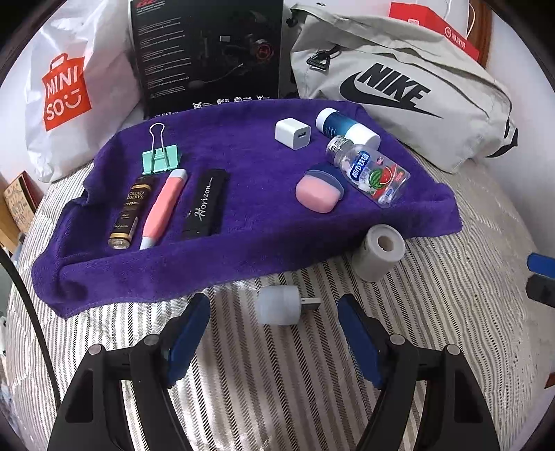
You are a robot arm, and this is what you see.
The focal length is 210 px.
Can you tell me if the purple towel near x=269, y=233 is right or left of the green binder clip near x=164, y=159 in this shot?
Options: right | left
right
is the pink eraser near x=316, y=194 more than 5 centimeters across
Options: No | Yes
No
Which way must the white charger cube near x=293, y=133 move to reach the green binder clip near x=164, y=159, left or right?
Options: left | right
left
